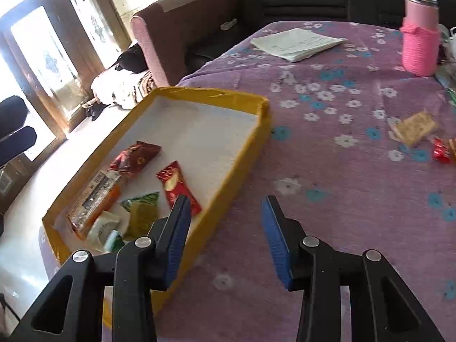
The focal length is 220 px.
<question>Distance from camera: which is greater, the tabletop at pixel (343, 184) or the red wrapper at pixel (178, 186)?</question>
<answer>The red wrapper</answer>
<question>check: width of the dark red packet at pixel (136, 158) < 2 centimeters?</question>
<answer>Nope</answer>
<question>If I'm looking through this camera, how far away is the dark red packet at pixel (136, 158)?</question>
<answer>28.1 centimeters</answer>
